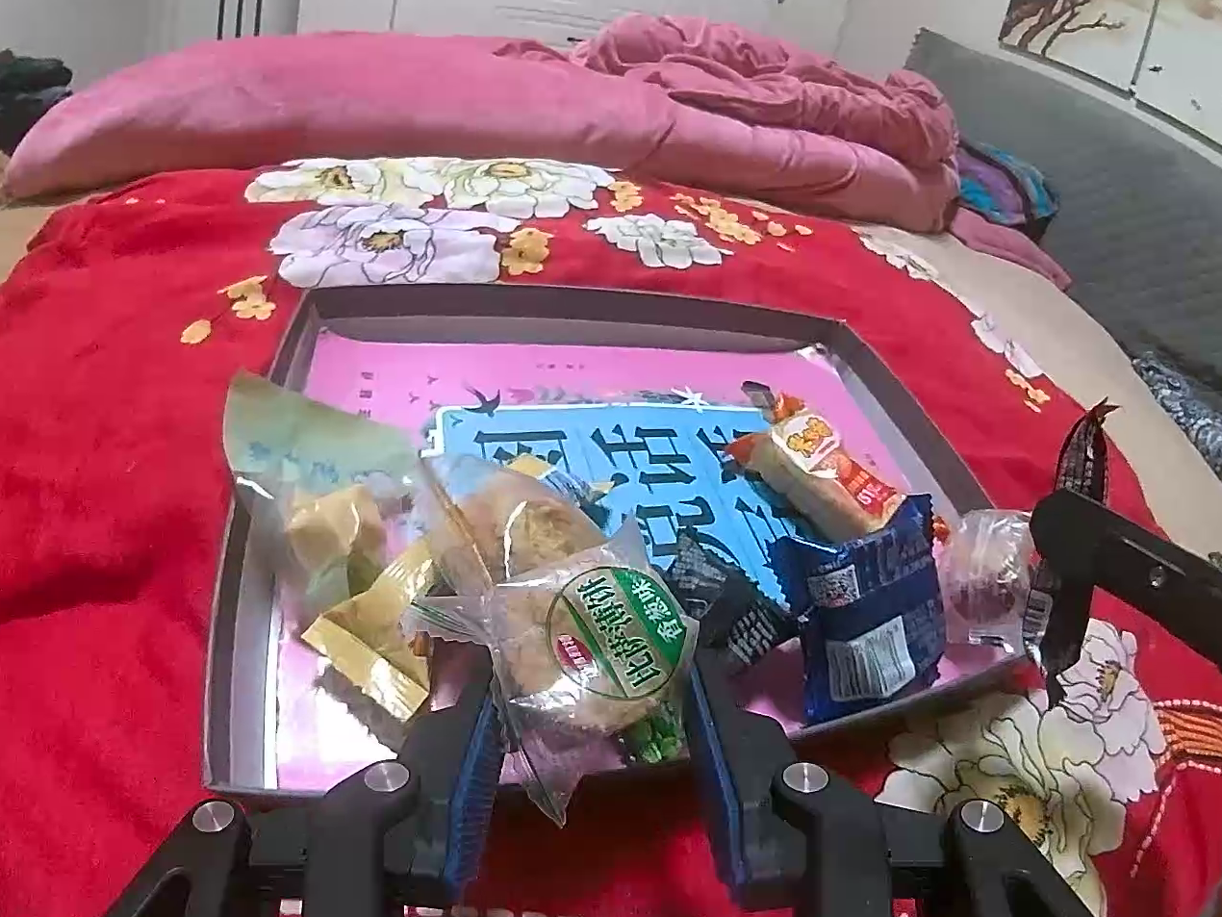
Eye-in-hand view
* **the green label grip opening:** 2.6 cm
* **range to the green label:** 10.6 cm
